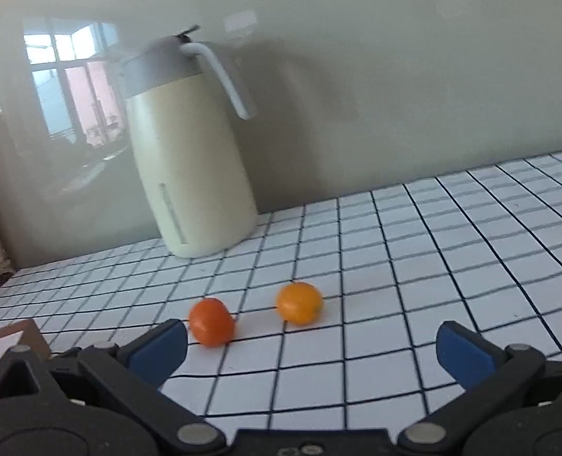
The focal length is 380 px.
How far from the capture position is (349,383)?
0.759 ft

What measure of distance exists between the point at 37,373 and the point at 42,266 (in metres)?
0.723

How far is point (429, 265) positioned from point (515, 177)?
0.227 meters

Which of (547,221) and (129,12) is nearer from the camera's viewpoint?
(547,221)

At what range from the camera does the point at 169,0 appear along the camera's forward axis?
0.494m

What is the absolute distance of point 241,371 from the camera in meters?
0.272

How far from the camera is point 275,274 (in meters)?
0.395

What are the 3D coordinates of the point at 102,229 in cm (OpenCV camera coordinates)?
(-32.7, 0.1, 65.5)

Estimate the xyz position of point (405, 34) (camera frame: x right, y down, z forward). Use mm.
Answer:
(168, -271, 471)

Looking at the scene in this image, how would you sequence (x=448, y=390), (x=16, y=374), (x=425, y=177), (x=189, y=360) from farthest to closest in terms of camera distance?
(x=425, y=177)
(x=189, y=360)
(x=448, y=390)
(x=16, y=374)

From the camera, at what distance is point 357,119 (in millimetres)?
528

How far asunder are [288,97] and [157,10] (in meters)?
0.250

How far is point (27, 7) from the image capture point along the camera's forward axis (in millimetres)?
514

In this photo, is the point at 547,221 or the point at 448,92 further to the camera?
the point at 448,92

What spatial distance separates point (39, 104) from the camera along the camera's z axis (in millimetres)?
582

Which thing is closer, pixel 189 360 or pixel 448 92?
pixel 189 360

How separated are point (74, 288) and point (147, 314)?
0.673 feet

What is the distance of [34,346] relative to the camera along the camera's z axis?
32.4cm

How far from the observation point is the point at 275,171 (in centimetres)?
57.1

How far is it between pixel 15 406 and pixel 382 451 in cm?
6.8

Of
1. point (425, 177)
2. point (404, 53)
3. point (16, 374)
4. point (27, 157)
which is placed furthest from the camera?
point (27, 157)

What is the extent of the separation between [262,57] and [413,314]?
0.410 meters

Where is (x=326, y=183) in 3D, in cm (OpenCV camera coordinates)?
(6.6, -6.6, 56.8)
